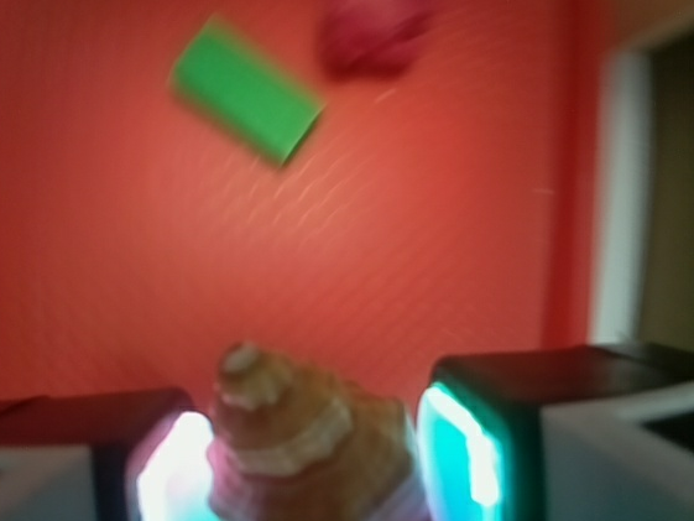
Looking through the camera, the green rectangular block @ 245,90 is about 17 centimeters away.
Out of the surface at 663,166 and the surface at 173,176, closest to the camera is the surface at 173,176.
In camera coordinates, the wrinkly dark-red paper wad @ 375,26 has a depth of 16 centimeters.
The z-distance from the camera to the surface at 438,301 is 20 centimeters.
The direct distance between the green rectangular block @ 245,90 and the wrinkly dark-red paper wad @ 375,26 works out to 6 centimeters.
The distance between the lens and the surface at 172,62 is 18 centimeters.
